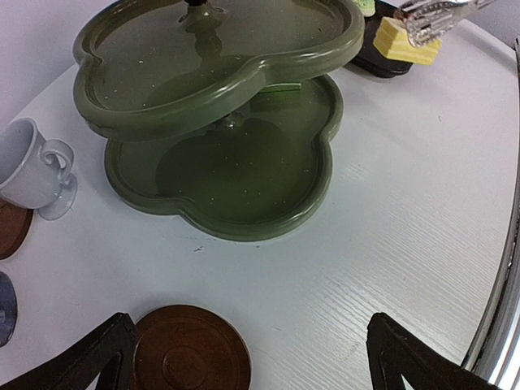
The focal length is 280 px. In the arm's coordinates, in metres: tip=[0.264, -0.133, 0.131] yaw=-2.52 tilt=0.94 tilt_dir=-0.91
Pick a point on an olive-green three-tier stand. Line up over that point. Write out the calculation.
Olive-green three-tier stand: at (236, 162)
Spot straight below the gripper: (259, 330)
Error right in the image ≈ -0.021 m
Error up in the image ≈ 0.159 m
Image right, in the arm's axes = (cos(yaw), sin(yaw)) = (cos(-2.52), sin(-2.52)) = (-0.813, -0.582)
Image up, in the arm's axes = (-sin(yaw), cos(yaw)) = (0.582, -0.813)
Move = error right × image right + error up × image up = -0.021 × (-0.813, -0.582) + 0.159 × (0.582, -0.813) = (0.110, -0.117) m
New position = tip + move = (0.264, -0.133) + (0.110, -0.117) = (0.374, -0.250) m
Distance to move = √(0.110² + (-0.117)²) = 0.161 m
Lined up before moving (within 0.02 m)? 0.161 ≥ 0.02, so no
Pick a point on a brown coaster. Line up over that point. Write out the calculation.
Brown coaster: at (191, 349)
Spot straight below the gripper: (259, 330)
Error right in the image ≈ -0.055 m
Error up in the image ≈ -0.018 m
Image right, in the arm's axes = (cos(yaw), sin(yaw)) = (cos(-2.52), sin(-2.52)) = (-0.813, -0.582)
Image up, in the arm's axes = (-sin(yaw), cos(yaw)) = (0.582, -0.813)
Move = error right × image right + error up × image up = -0.055 × (-0.813, -0.582) + (-0.018) × (0.582, -0.813) = (0.034, 0.047) m
New position = tip + move = (0.264, -0.133) + (0.034, 0.047) = (0.298, -0.086) m
Distance to move = √(0.034² + 0.047²) = 0.058 m
Lined up before moving (within 0.02 m)? 0.058 ≥ 0.02, so no
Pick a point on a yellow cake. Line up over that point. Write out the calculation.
Yellow cake: at (404, 41)
Spot straight below the gripper: (259, 330)
Error right in the image ≈ 0.140 m
Error up in the image ≈ 0.217 m
Image right, in the arm's axes = (cos(yaw), sin(yaw)) = (cos(-2.52), sin(-2.52)) = (-0.813, -0.582)
Image up, in the arm's axes = (-sin(yaw), cos(yaw)) = (0.582, -0.813)
Move = error right × image right + error up × image up = 0.140 × (-0.813, -0.582) + 0.217 × (0.582, -0.813) = (0.012, -0.258) m
New position = tip + move = (0.264, -0.133) + (0.012, -0.258) = (0.276, -0.391) m
Distance to move = √(0.012² + (-0.258)²) = 0.258 m
Lined up before moving (within 0.02 m)? 0.258 ≥ 0.02, so no
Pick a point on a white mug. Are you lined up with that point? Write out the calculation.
White mug: at (32, 166)
Spot straight below the gripper: (259, 330)
Error right in the image ≈ -0.203 m
Error up in the image ≈ 0.116 m
Image right, in the arm's axes = (cos(yaw), sin(yaw)) = (cos(-2.52), sin(-2.52)) = (-0.813, -0.582)
Image up, in the arm's axes = (-sin(yaw), cos(yaw)) = (0.582, -0.813)
Move = error right × image right + error up × image up = -0.203 × (-0.813, -0.582) + 0.116 × (0.582, -0.813) = (0.233, 0.024) m
New position = tip + move = (0.264, -0.133) + (0.233, 0.024) = (0.497, -0.109) m
Distance to move = √(0.233² + 0.024²) = 0.234 m
Lined up (within 0.02 m)? 0.234 ≥ 0.02, so no
